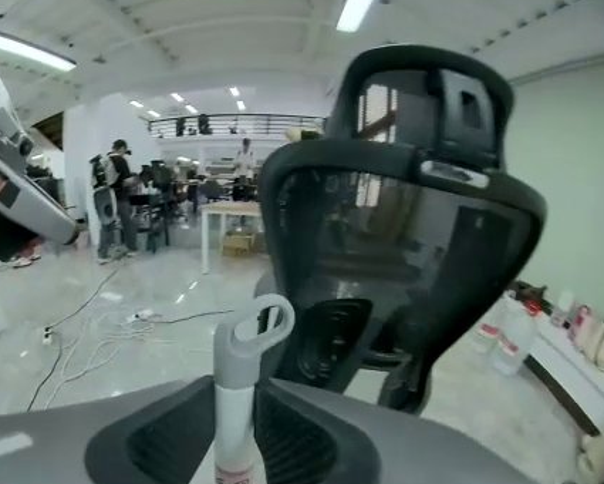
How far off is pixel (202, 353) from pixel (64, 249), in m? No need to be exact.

3.86 m

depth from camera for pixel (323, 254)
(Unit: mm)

384 mm

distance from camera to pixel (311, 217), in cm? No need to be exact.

35 cm

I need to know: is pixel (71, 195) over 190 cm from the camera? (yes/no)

yes

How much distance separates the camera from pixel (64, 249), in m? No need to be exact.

2.37 m

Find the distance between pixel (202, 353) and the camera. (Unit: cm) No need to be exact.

112 cm

